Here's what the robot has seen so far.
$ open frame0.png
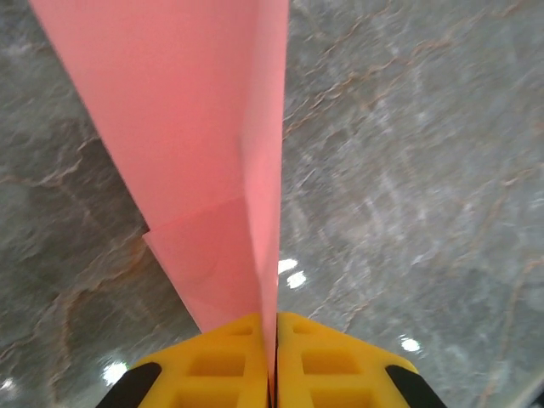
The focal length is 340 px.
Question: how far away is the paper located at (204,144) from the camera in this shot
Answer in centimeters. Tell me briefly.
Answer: Its depth is about 10.3 centimetres.

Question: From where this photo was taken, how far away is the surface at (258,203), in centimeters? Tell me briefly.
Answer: Roughly 11.5 centimetres.

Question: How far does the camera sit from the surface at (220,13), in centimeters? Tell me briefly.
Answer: Maybe 10.1 centimetres.

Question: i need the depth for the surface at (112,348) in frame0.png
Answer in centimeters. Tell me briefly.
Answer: 10.0 centimetres from the camera.

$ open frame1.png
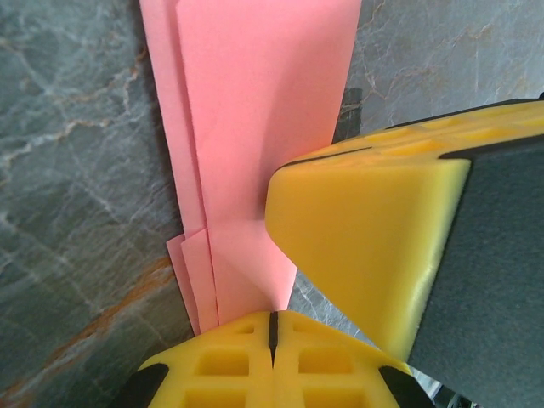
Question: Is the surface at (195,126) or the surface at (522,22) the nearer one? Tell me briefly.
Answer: Should be the surface at (195,126).

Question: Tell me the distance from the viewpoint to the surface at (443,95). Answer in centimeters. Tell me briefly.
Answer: About 13.6 centimetres.

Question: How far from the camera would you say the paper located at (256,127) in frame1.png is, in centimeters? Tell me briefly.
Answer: That's 7.1 centimetres.

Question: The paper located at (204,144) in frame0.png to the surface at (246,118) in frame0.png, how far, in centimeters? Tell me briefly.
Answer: My estimate is 1.7 centimetres.

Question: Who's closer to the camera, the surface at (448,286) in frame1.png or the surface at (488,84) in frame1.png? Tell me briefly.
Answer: Pretty sure it's the surface at (448,286) in frame1.png.

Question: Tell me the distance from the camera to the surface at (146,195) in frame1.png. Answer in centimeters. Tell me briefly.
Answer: 6.2 centimetres, roughly.

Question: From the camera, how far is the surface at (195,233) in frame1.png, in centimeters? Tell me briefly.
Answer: It's about 6.9 centimetres away.

